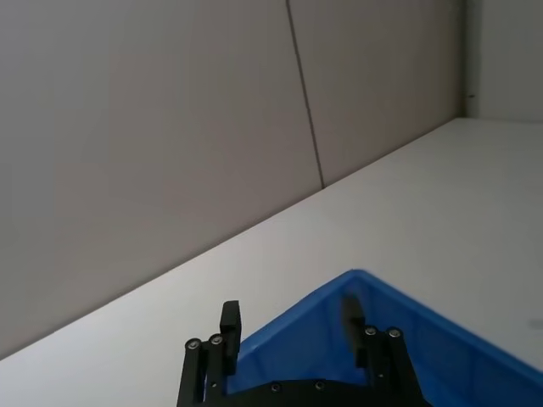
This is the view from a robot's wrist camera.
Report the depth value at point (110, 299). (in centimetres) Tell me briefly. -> 45.3 centimetres or so.
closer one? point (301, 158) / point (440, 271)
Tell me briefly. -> Point (440, 271), I think.
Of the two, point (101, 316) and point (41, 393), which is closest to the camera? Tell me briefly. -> Going with point (41, 393).
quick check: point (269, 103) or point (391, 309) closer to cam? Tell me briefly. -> That's point (391, 309).
